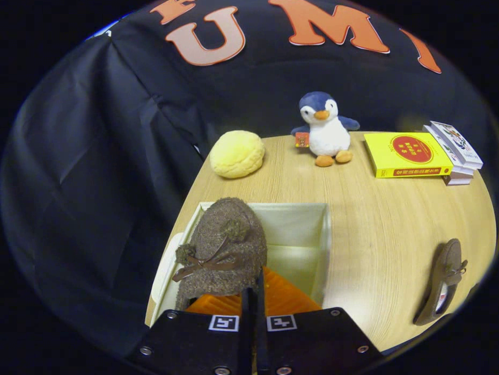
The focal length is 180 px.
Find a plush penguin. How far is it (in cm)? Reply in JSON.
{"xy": [326, 127], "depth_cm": 38.8}
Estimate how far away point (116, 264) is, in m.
0.496
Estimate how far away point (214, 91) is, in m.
0.595
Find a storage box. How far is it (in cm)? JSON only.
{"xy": [295, 223], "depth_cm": 24.3}
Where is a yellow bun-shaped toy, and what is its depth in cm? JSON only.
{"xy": [235, 156], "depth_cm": 44.8}
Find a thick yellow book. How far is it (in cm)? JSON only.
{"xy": [397, 156], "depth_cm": 33.6}
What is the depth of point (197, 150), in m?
0.869
